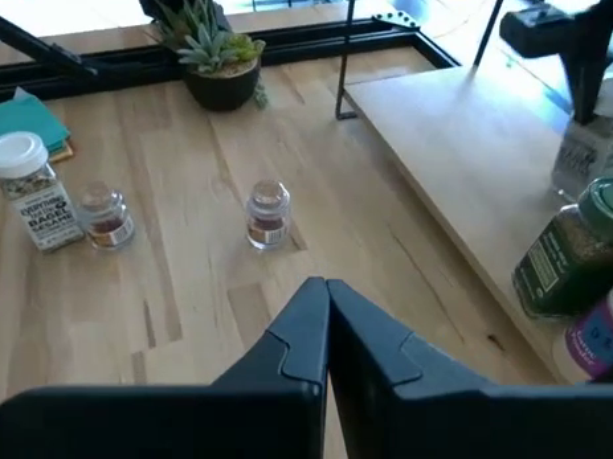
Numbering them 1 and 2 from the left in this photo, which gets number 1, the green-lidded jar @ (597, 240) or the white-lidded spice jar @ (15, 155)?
the white-lidded spice jar
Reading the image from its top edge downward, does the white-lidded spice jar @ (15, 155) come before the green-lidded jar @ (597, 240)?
yes
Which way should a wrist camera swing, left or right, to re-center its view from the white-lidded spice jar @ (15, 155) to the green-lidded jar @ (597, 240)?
right
